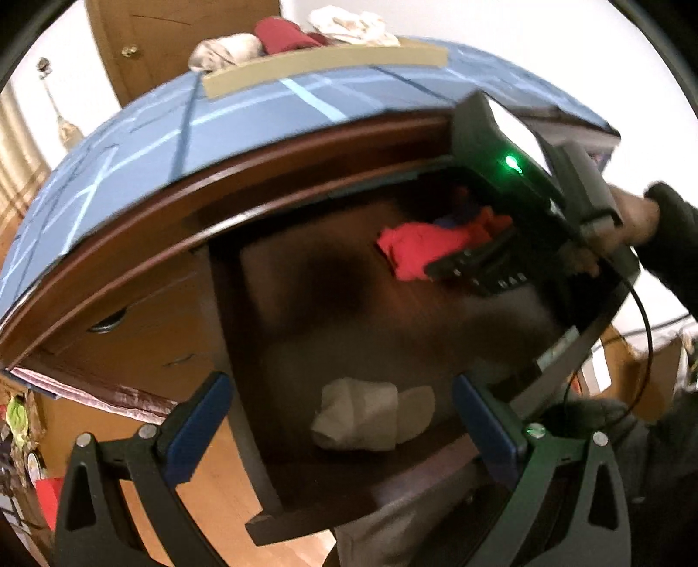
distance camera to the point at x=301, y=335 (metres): 0.234
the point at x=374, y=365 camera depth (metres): 0.219
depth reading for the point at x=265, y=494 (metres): 0.111
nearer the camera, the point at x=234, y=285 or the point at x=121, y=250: point at x=121, y=250
